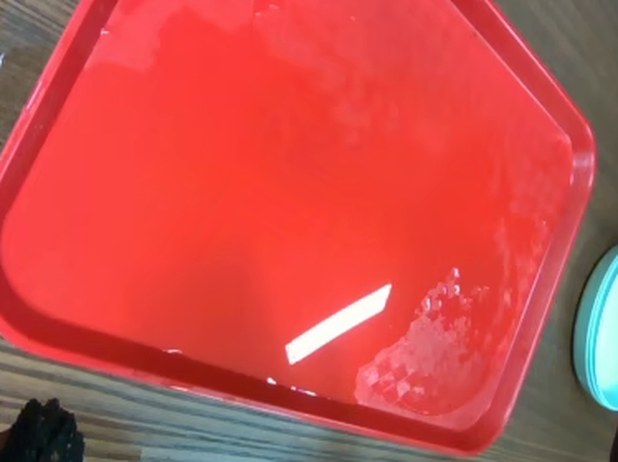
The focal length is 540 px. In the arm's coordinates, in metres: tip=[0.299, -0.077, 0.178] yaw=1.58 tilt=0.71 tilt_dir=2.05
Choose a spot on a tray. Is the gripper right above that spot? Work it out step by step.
Tray: at (273, 221)
Where the gripper would land: (92, 266)
Error right in the picture ≈ 0.095 m
Error up in the picture ≈ 0.014 m
Picture right, in the arm's axes = (cos(yaw), sin(yaw)) = (cos(1.58), sin(1.58)) = (-0.009, 1.000)
Picture up, in the arm's axes = (-sin(yaw), cos(yaw)) = (-1.000, -0.009)
Move = error right × picture right + error up × picture up = 0.095 × (-0.009, 1.000) + 0.014 × (-1.000, -0.009) = (-0.015, 0.095) m
New position = tip + move = (0.299, -0.077) + (-0.015, 0.095) = (0.284, 0.018) m
Length of the move = √((-0.015)² + 0.095²) = 0.096 m
Lined up (within 0.02 m)? 0.096 ≥ 0.02, so no
